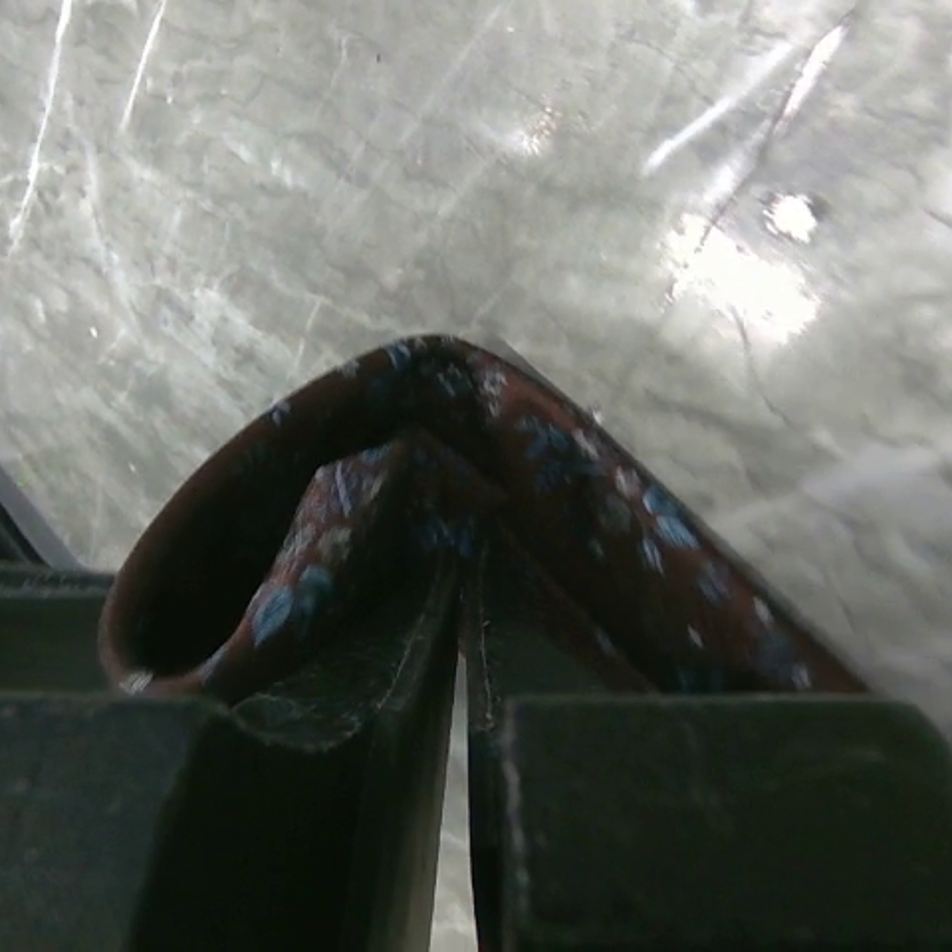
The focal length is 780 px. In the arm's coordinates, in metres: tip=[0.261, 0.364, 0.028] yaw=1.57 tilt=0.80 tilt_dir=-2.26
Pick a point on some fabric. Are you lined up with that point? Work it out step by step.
Fabric: pixel (427, 447)
Spot straight below the gripper: (502, 543)
Offset right in the image ~ -0.005 m
Offset up in the image ~ 0.025 m
Image right, in the arm's axes = (cos(yaw), sin(yaw)) = (cos(1.57), sin(1.57)) = (0.001, 1.000)
Image up, in the arm's axes = (-sin(yaw), cos(yaw)) = (-1.000, 0.001)
Move = offset right * image right + offset up * image up = -0.005 * (0.001, 1.000) + 0.025 * (-1.000, 0.001) = (-0.025, -0.005) m
Goal = tip + move = (0.261, 0.364) + (-0.025, -0.005) = (0.236, 0.359) m
Length of the move = sqrt((-0.025)**2 + (-0.005)**2) = 0.025 m
Lined up (within 0.02 m)? 0.025 >= 0.02, so no
